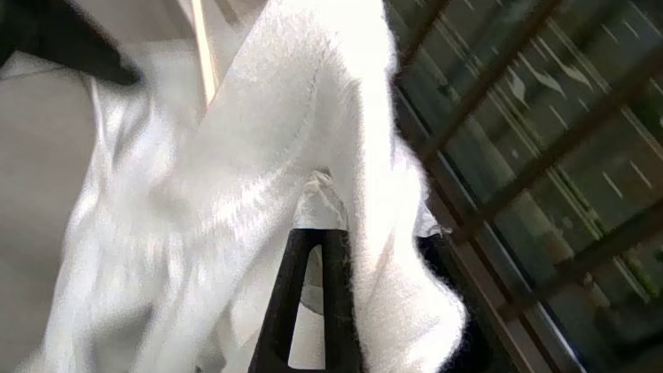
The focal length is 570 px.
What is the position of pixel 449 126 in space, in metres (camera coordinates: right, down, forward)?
(0.168, -0.085, 0.830)

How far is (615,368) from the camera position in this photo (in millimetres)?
691

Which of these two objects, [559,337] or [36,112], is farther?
[36,112]

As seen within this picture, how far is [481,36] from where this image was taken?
0.75 metres

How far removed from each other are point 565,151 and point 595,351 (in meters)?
0.28

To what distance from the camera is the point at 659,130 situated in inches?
23.66

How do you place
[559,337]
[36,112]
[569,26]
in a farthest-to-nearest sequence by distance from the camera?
[36,112], [559,337], [569,26]

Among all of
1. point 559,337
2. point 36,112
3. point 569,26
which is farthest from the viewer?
point 36,112

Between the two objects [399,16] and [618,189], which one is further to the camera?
[399,16]

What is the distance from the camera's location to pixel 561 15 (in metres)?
0.65

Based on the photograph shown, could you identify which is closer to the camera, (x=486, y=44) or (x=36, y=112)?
(x=486, y=44)

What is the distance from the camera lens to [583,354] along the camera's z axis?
2.593ft

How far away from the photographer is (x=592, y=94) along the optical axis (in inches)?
25.46

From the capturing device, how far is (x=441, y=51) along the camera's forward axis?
2.698 ft

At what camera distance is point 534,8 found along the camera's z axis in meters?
0.67

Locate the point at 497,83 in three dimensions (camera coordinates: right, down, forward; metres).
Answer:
(0.212, -0.131, 0.749)

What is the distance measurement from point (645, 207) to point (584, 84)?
0.499 feet

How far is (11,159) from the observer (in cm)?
108.6

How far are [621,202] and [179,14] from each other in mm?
1066

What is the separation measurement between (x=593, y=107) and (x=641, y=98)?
0.05 m

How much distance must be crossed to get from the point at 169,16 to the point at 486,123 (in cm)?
90.4

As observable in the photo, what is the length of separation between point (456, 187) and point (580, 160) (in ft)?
0.75

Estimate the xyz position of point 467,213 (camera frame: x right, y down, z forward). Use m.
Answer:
(0.207, 0.043, 0.881)
